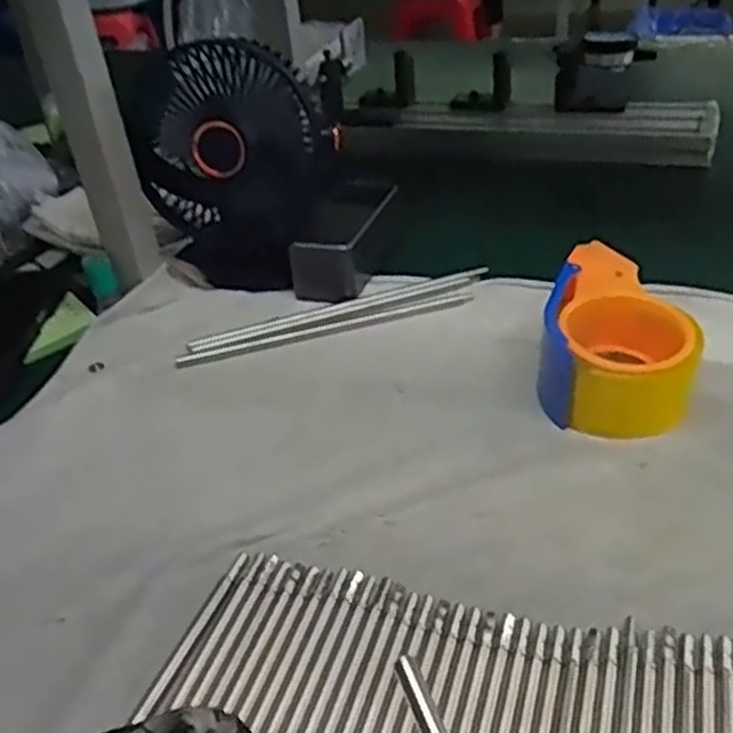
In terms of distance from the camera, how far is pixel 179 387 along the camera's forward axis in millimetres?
597

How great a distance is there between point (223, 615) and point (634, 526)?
0.218 meters

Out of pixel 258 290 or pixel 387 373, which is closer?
pixel 387 373

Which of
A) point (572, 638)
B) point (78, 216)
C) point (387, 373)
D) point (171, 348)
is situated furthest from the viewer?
point (78, 216)

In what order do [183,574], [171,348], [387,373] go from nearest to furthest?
[183,574] < [387,373] < [171,348]

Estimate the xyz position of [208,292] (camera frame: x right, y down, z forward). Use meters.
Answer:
(-0.132, -0.062, 0.709)

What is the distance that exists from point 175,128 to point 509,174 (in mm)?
321

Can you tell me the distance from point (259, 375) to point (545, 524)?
0.805 ft

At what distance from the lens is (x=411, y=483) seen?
0.490 meters

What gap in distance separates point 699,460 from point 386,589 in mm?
197

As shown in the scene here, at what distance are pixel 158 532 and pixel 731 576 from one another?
0.304 m

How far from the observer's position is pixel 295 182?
0.687 m

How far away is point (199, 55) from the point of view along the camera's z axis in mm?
625

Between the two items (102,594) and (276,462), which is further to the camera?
(276,462)

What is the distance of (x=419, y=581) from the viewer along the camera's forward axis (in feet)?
1.414

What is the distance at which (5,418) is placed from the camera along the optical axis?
1.897ft

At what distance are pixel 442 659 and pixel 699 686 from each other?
110mm

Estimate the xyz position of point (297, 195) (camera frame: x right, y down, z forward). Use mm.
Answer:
(-56, -139, 695)

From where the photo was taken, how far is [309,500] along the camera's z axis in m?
0.492

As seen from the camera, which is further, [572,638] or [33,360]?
[33,360]

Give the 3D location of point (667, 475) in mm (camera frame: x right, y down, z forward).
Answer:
(169, 61, 471)

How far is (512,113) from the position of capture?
0.942 metres

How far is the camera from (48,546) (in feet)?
1.586
